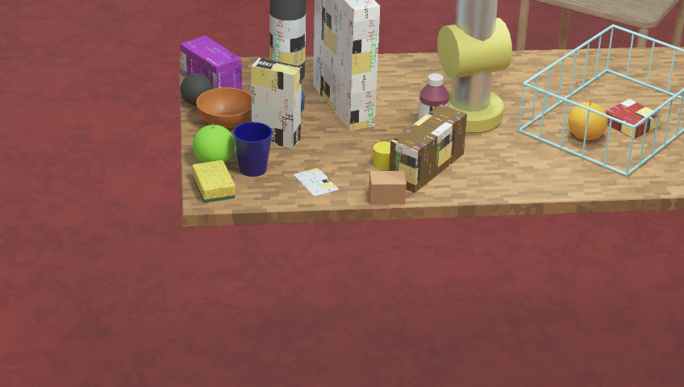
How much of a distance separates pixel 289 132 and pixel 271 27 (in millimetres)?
299

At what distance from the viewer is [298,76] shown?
9.619ft

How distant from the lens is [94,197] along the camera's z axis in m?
4.378

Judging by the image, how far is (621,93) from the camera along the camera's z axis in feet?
10.570

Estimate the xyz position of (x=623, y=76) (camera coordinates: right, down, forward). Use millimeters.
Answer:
(613, -255, 3274)

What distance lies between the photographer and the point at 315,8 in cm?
310.5

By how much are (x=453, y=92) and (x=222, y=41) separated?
2257mm

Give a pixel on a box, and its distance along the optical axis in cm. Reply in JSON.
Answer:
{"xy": [277, 100], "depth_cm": 294.8}

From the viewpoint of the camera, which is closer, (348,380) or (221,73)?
(221,73)

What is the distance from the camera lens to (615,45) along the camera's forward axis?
5263 millimetres

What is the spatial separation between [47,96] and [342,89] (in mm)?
2048

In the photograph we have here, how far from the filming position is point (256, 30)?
528.8 cm

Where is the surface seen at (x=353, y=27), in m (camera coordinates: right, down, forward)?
(0.023, -0.324, 2.930)

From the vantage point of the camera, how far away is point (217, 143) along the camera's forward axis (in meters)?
2.889

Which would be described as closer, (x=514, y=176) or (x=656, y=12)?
(x=514, y=176)

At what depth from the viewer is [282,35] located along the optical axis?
3154 mm

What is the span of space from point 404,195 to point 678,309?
144.4 centimetres

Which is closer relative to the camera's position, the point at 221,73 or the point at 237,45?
the point at 221,73
